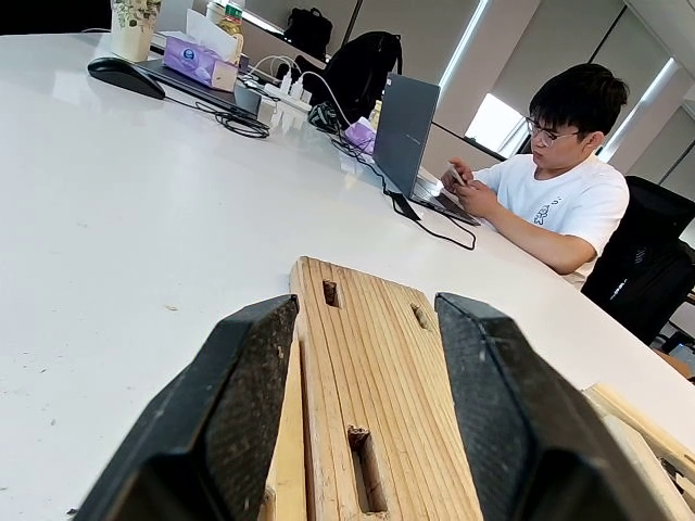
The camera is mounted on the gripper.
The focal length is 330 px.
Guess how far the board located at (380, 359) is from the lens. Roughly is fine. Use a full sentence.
The board located at (380, 359) is at a depth of 215 mm.
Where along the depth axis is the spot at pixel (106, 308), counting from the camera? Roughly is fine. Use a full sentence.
The spot at pixel (106, 308) appears at a camera distance of 183 mm.
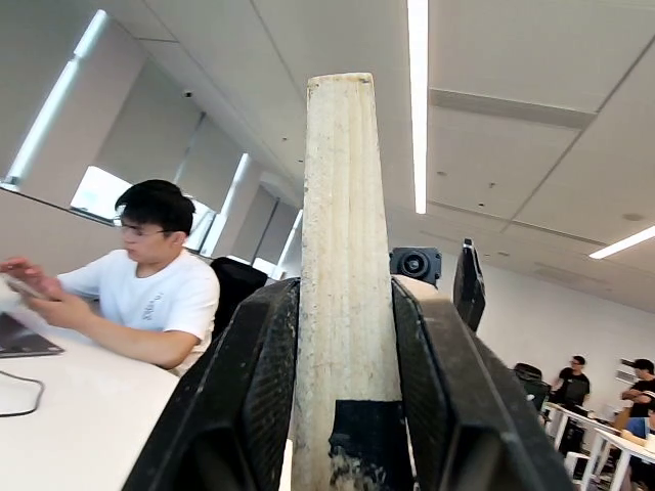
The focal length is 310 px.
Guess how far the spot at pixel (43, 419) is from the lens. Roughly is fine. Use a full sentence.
The spot at pixel (43, 419) is at a depth of 496 mm.
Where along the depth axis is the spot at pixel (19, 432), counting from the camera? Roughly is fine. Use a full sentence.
The spot at pixel (19, 432) appears at a camera distance of 449 mm.
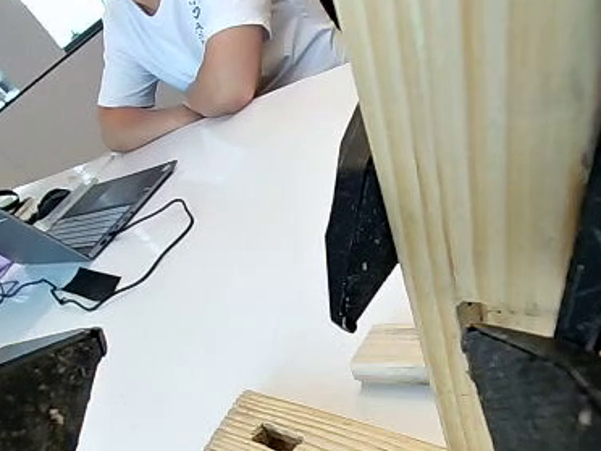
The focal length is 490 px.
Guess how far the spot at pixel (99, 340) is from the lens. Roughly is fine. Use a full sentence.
The spot at pixel (99, 340) is at a depth of 96 mm.
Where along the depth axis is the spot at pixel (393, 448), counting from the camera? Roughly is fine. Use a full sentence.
The spot at pixel (393, 448) appears at a camera distance of 211 mm.
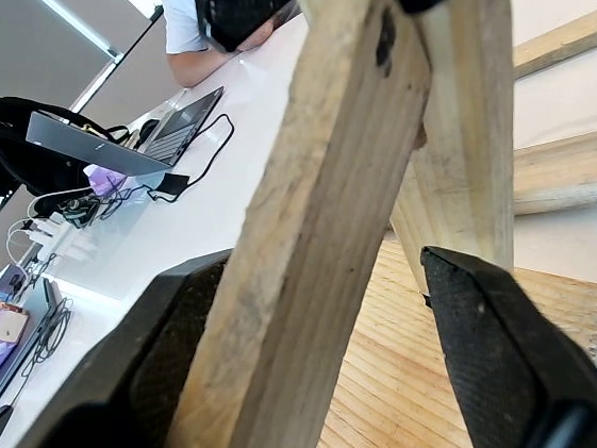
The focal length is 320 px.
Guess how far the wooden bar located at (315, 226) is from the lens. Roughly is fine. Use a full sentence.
The wooden bar located at (315, 226) is at a depth of 55 mm.
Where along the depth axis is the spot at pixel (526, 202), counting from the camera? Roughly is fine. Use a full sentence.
The spot at pixel (526, 202) appears at a camera distance of 170 mm.
